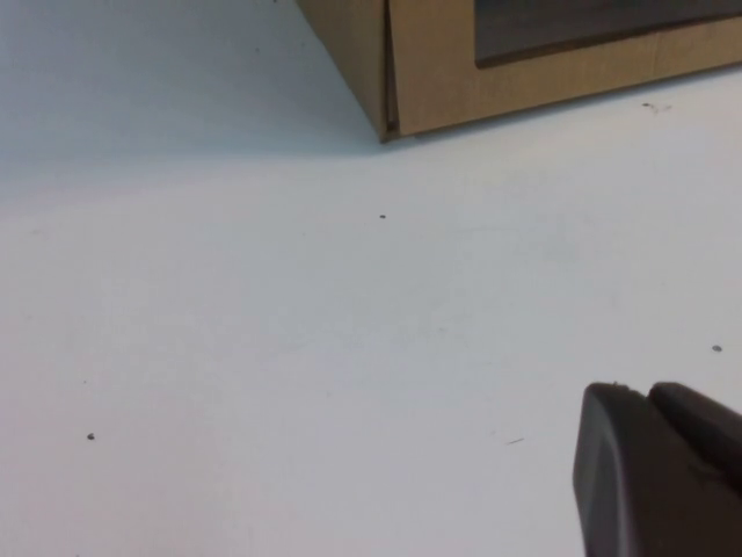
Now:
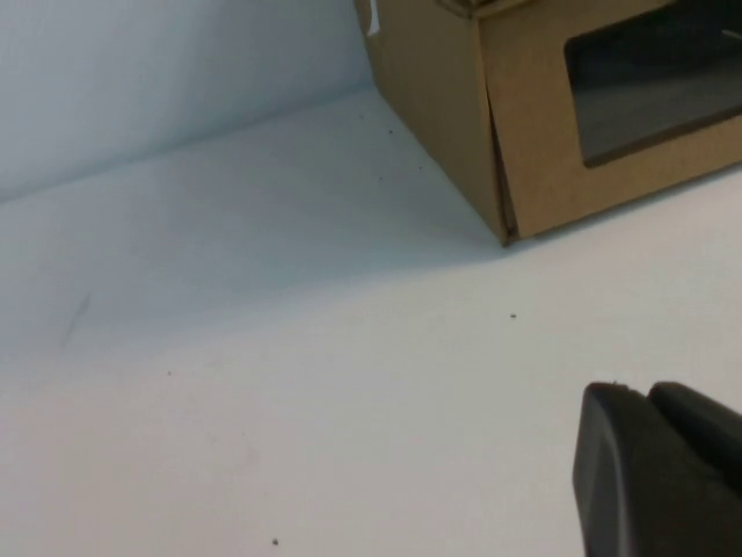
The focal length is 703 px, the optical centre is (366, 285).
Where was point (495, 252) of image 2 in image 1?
[371, 148]
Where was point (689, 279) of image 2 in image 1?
[561, 199]
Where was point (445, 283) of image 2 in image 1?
[316, 175]
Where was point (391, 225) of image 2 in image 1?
[263, 104]
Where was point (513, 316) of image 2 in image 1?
[381, 216]
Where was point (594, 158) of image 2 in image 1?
[485, 59]
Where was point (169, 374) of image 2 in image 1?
out of view
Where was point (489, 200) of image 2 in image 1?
[373, 89]
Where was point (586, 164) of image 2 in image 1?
[477, 64]
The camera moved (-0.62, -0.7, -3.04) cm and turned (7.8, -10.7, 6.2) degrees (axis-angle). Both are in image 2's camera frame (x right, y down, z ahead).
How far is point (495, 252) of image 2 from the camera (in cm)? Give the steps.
In image 1: (371, 148)
Lens distortion: small
Without the rotation = (371, 148) rotated by (-7.8, 10.7, -6.2) degrees = (493, 237)
Shift in y = 237 - 252 = -15 px
Pixels from centre = 237 - 285 = -48 px
Depth = (focal length × move down - pixels from centre × move ahead) / shift = (703 × (-0.7) - (-48) × (-3.04)) / (-15) = (-492.1 - 145.92) / (-15) = -638.02 / (-15) = 42.5 cm
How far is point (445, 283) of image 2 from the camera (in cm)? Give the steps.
In image 1: (316, 175)
Lens distortion: small
Without the rotation = (316, 175) rotated by (-7.8, 10.7, -6.2) degrees = (441, 270)
Shift in y = 270 - 283 = -13 px
Pixels from centre = 270 - 285 = -15 px
Depth = (focal length × move down - pixels from centre × move ahead) / shift = (703 × (-0.7) - (-15) × (-3.04)) / (-13) = (-492.1 - 45.6) / (-13) = -537.7 / (-13) = 41.4 cm
